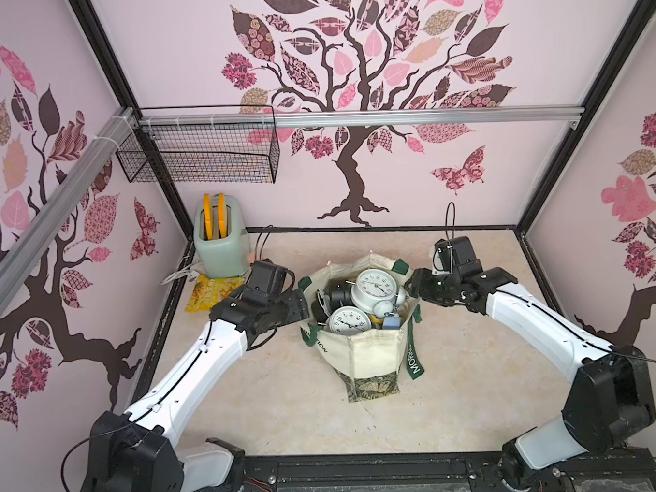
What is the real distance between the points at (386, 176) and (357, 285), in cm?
45.0
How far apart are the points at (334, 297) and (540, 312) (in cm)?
48.5
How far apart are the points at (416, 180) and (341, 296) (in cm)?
51.3
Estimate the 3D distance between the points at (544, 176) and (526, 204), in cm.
12.5
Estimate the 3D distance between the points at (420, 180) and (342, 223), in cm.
30.7
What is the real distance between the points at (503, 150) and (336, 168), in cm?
51.5
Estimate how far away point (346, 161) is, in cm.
108.7
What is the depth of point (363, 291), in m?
0.848
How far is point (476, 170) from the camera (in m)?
1.126
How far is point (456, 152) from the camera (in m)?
1.076
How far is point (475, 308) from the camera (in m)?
0.635
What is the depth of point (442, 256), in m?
0.707
